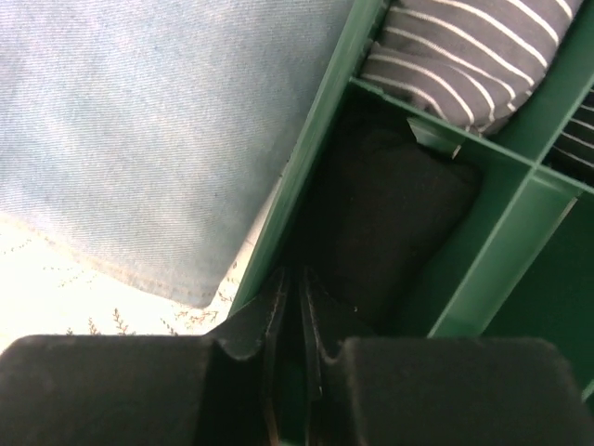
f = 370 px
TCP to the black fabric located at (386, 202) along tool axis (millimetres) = 15
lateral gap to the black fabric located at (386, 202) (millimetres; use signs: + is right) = 35
